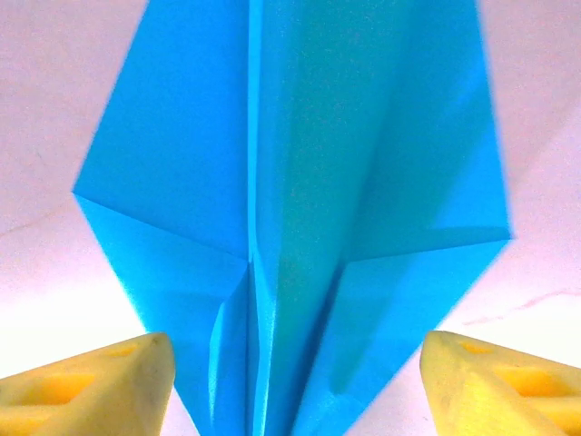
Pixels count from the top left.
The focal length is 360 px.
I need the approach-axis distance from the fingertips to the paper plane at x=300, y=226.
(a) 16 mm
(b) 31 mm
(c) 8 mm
(b) 31 mm
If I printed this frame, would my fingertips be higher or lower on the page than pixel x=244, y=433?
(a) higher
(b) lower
(a) higher
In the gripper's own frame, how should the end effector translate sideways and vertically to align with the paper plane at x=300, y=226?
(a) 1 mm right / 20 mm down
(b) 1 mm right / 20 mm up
(b) 1 mm right / 20 mm up
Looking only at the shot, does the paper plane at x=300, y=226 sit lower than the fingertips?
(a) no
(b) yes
(a) no
